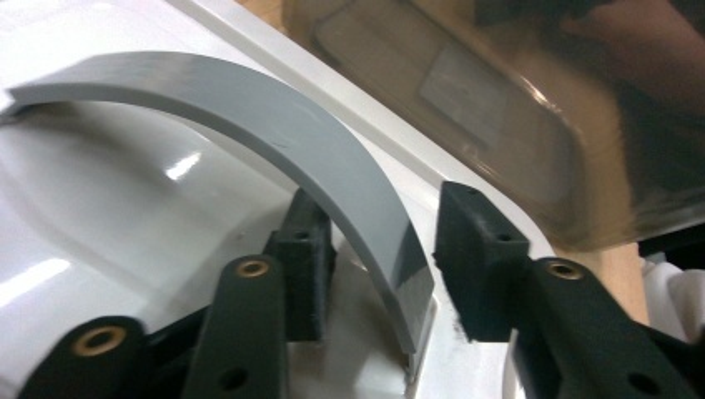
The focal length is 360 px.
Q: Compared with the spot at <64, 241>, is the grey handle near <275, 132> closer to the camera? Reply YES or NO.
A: YES
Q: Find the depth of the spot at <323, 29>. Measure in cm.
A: About 18.4 cm
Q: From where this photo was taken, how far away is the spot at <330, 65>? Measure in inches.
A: About 6.9 in
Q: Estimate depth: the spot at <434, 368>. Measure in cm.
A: About 11.7 cm
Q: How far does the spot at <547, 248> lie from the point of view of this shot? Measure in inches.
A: About 7.0 in
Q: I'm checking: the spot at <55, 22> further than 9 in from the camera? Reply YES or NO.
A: NO
